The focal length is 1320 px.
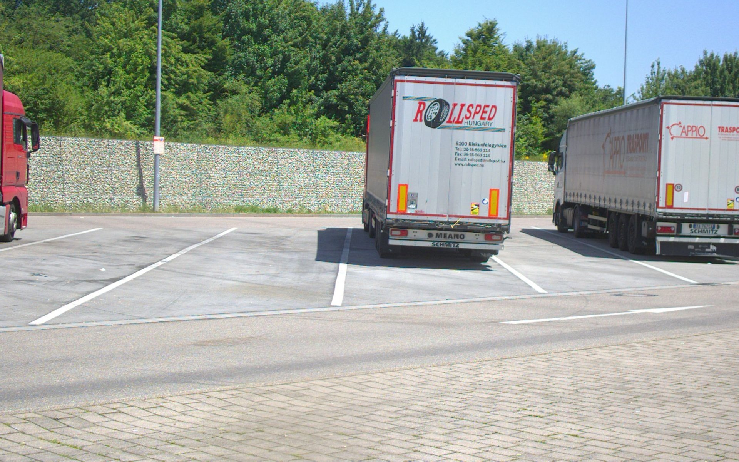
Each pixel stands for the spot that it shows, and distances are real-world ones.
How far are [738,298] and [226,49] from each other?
1461 inches

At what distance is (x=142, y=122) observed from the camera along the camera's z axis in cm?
5003

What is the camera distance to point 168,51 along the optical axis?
51440 mm

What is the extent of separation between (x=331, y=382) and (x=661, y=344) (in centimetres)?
435

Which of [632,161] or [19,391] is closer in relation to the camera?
[19,391]

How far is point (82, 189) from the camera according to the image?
46301 mm

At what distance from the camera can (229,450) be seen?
736 cm

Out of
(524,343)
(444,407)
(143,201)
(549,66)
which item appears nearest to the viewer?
(444,407)

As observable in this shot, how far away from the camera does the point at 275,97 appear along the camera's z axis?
56700 millimetres

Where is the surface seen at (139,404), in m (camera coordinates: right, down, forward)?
(-1.47, 1.14, 8.53)

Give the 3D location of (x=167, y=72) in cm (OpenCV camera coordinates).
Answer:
(-793, -606, 5245)

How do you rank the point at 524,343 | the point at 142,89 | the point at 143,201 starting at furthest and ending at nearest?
the point at 142,89 > the point at 143,201 > the point at 524,343

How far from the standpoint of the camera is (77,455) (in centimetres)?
707

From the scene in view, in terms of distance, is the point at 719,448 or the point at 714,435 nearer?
the point at 719,448

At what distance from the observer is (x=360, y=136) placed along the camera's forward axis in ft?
190

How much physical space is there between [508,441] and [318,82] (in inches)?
1985

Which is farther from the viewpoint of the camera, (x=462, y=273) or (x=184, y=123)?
(x=184, y=123)

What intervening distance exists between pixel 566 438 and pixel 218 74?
46.5 meters

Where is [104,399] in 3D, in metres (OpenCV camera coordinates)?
(-1.90, 1.25, 9.55)

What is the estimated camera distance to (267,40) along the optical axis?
57225mm

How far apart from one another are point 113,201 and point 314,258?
20.5 metres

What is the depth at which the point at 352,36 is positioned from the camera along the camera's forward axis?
200ft

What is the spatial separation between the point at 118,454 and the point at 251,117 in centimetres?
4830
